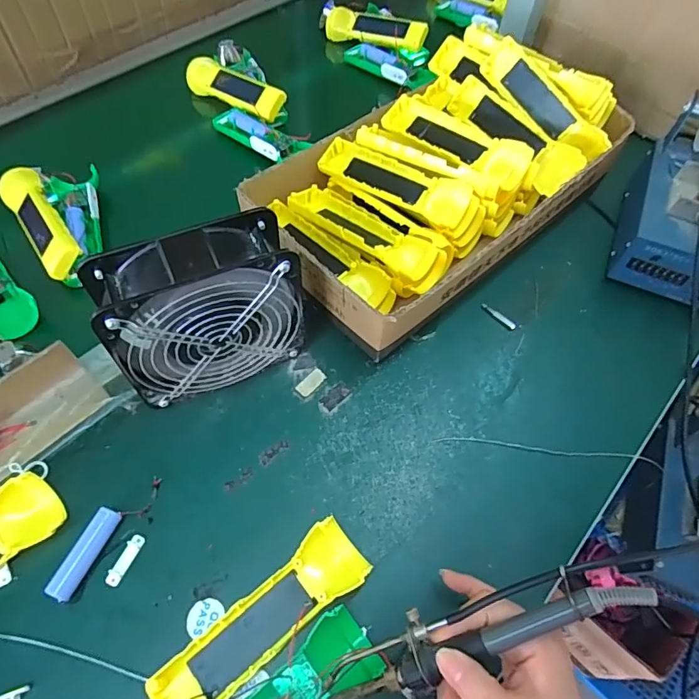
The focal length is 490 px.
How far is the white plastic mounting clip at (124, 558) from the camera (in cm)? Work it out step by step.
Edges: (141, 535), (108, 586)
Physical size ~ 4.7 cm
Size in the image = sqrt((141 - 108)**2 + (586 - 535)**2) = 61 px
Distance = focal length * physical size / size in the image = 490 * 4.7 / 61 = 37.8 cm
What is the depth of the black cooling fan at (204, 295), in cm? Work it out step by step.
Edges: (93, 332), (301, 273)
Physical size ~ 17.9 cm
Size in the image = sqrt((301 - 93)**2 + (332 - 273)**2) = 216 px
Distance = focal length * physical size / size in the image = 490 * 17.9 / 216 = 40.6 cm
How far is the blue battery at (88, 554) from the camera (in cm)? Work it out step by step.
Edges: (114, 510), (53, 599)
Physical size ~ 8.1 cm
Size in the image = sqrt((114 - 53)**2 + (599 - 510)**2) = 108 px
Distance = focal length * physical size / size in the image = 490 * 8.1 / 108 = 36.8 cm
